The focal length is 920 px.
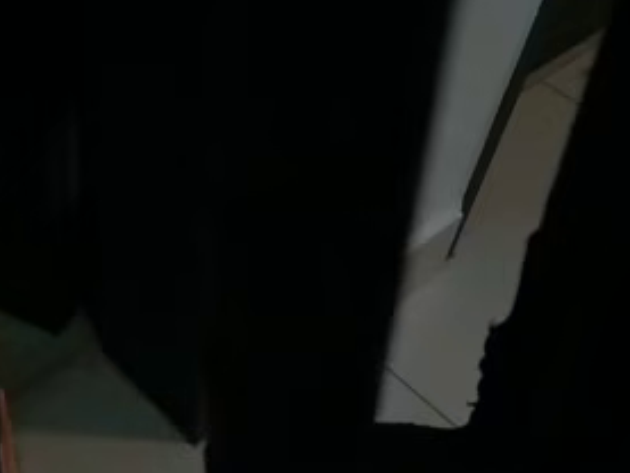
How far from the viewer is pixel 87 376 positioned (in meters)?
0.872

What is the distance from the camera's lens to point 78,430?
824mm

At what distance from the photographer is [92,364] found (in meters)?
0.883

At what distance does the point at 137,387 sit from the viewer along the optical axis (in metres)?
0.880
